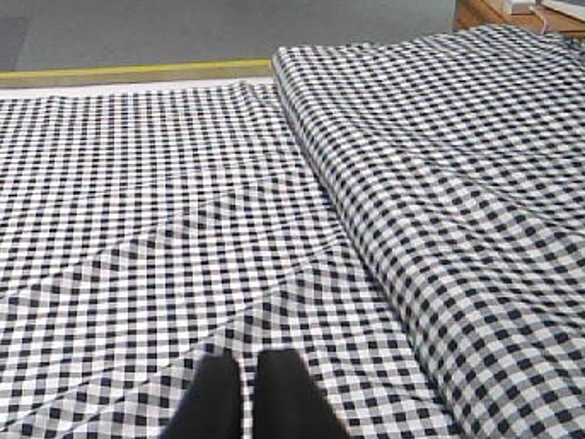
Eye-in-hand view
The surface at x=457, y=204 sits 92.7 centimeters from the camera.
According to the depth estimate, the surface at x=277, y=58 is 141.1 centimeters from the camera.
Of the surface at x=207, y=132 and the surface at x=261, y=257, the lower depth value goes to the surface at x=261, y=257.
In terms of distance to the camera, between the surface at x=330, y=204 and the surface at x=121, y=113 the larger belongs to the surface at x=121, y=113.
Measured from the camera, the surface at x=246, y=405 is 9.8 centimeters away.
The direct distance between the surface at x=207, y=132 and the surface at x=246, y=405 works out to 121.2 centimeters.
